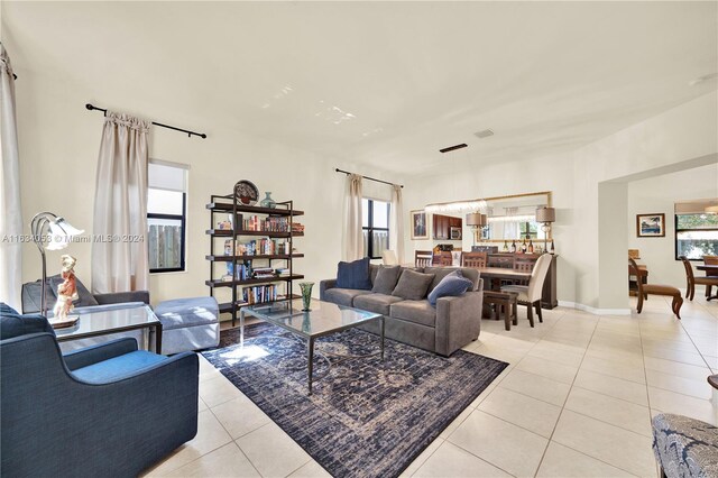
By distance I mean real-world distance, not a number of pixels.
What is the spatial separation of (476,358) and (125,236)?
4.11 m

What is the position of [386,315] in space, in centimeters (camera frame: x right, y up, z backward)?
(33, -93, -337)

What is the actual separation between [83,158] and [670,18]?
5.59m

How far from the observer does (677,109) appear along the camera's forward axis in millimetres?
3438

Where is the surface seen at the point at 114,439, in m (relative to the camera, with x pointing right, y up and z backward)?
(-1.12, -0.92, -1.28)

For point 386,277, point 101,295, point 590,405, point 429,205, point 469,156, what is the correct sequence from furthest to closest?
point 429,205 → point 469,156 → point 386,277 → point 101,295 → point 590,405

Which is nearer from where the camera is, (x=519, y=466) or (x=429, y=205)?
(x=519, y=466)

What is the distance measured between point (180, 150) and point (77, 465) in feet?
11.9

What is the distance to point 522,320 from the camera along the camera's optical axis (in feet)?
14.1

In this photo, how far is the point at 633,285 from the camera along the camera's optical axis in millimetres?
6520

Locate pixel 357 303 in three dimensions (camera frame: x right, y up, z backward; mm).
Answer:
(-22, -861, -3725)

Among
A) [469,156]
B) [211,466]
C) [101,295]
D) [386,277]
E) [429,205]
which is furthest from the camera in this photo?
[429,205]

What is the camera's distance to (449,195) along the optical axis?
6.60 meters

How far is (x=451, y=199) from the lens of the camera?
656cm

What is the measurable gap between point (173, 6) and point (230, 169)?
2.38 metres

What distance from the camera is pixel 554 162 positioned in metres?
5.22

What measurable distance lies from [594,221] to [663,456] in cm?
472

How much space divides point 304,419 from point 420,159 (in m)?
4.98

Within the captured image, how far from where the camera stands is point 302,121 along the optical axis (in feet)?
12.8

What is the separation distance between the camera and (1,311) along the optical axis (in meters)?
1.21

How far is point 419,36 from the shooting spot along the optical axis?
229 cm

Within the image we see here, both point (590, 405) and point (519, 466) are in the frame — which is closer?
point (519, 466)

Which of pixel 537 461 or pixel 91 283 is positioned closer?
pixel 537 461
